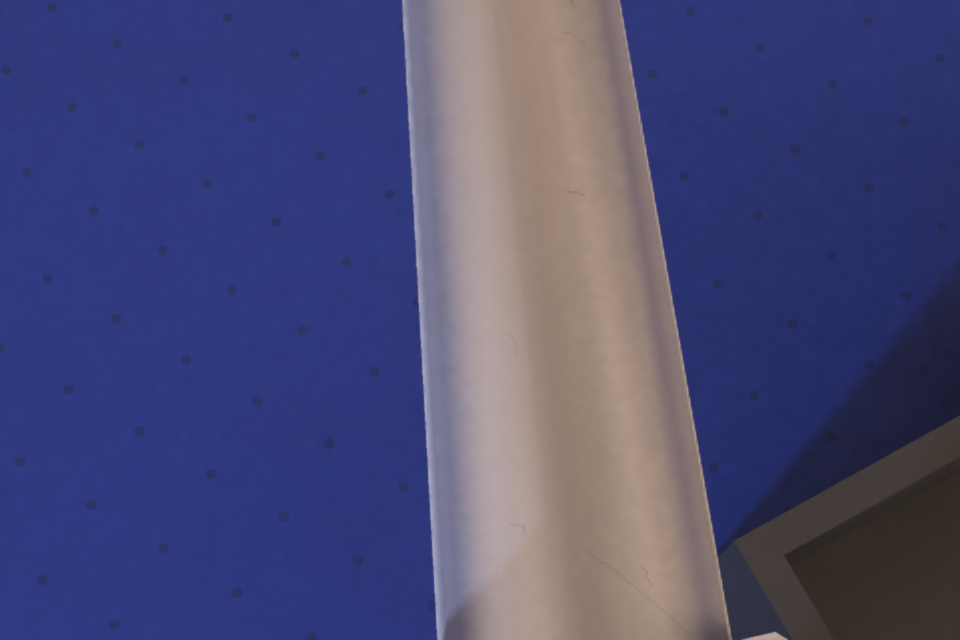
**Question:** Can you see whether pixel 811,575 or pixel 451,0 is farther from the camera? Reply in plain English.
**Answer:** That would be pixel 811,575.

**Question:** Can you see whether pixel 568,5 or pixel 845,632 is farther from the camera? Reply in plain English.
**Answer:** That would be pixel 845,632.

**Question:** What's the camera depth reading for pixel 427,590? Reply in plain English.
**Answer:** That's 76.0 centimetres.

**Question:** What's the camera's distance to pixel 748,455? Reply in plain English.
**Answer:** The camera is 77.7 centimetres from pixel 748,455.

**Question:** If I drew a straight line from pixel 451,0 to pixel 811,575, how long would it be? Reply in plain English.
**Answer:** The distance is about 50.8 centimetres.

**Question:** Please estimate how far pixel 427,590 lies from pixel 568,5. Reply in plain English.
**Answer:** It's about 49.1 centimetres.

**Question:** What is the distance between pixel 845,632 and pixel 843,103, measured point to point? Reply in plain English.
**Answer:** It comes to 26.9 centimetres.

